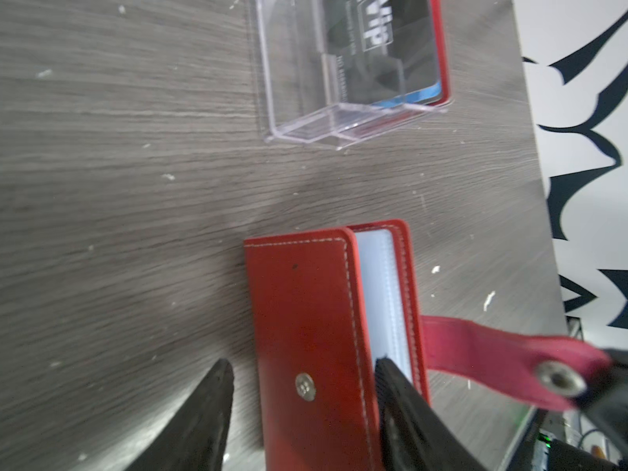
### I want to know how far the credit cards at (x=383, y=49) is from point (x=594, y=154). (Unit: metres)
About 0.566 metres apart.

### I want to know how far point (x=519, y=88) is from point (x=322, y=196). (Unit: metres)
About 0.503 metres apart.

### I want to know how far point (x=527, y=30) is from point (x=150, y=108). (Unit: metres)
About 0.683 metres apart.

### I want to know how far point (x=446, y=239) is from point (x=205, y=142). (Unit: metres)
About 0.234 metres apart.

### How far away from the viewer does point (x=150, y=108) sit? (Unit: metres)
0.113 metres.

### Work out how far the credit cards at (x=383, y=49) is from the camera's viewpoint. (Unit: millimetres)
The credit cards at (x=383, y=49) sits about 139 millimetres away.

